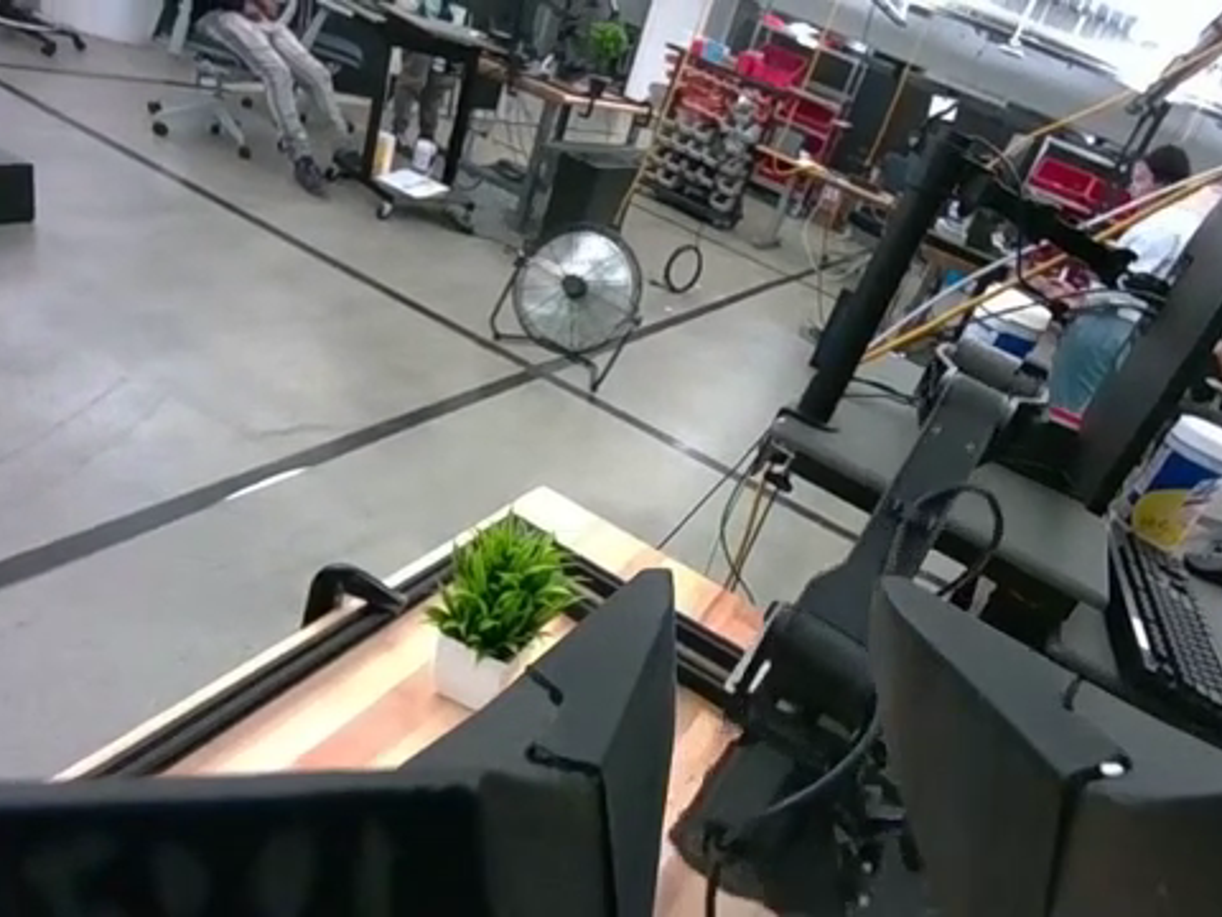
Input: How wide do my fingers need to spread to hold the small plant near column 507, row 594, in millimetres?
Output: About 110 millimetres.
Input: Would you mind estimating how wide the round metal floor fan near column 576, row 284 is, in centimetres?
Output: About 50.5 centimetres.
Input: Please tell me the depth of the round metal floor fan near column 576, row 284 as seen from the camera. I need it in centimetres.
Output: About 332.5 centimetres.
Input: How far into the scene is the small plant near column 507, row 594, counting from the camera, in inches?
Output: About 25.1 inches.
